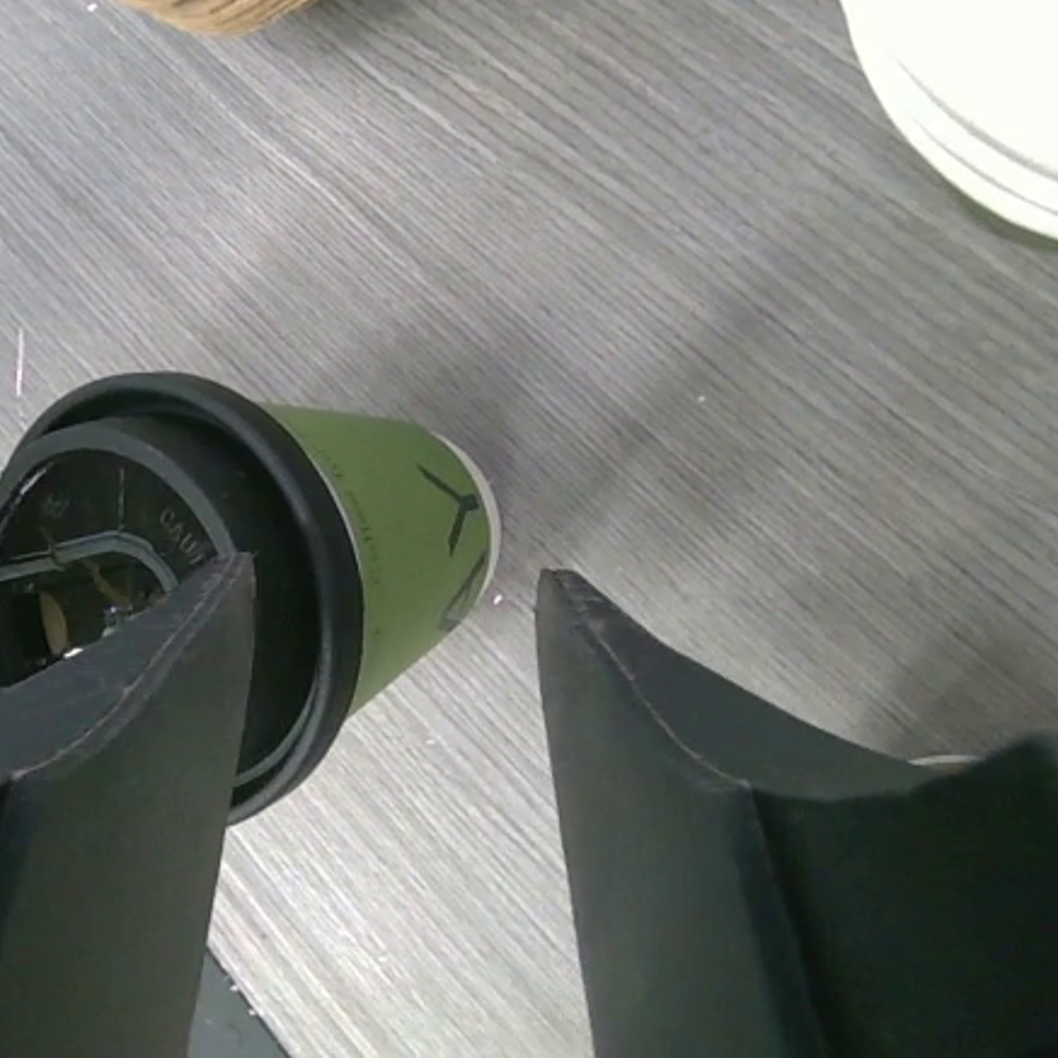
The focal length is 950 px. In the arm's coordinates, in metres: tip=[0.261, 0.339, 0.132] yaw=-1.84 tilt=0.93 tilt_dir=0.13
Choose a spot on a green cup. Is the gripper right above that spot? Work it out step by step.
Green cup: pixel (153, 475)
Where the gripper would land: (598, 528)
Gap right in the image: about -0.045 m
Gap up in the image: about 0.017 m
Image right, in the arm's axes = (cos(yaw), sin(yaw)) = (cos(-1.84), sin(-1.84)) = (-0.266, -0.964)
Image up, in the arm's axes = (-sin(yaw), cos(yaw)) = (0.964, -0.266)
Move = gap right * image right + gap up * image up = -0.045 * (-0.266, -0.964) + 0.017 * (0.964, -0.266) = (0.028, 0.039) m
Goal = tip + move = (0.261, 0.339) + (0.028, 0.039) = (0.289, 0.378) m
Distance to move = sqrt(0.028^2 + 0.039^2) = 0.048 m
Lined up (within 0.02 m)? 0.048 >= 0.02, so no
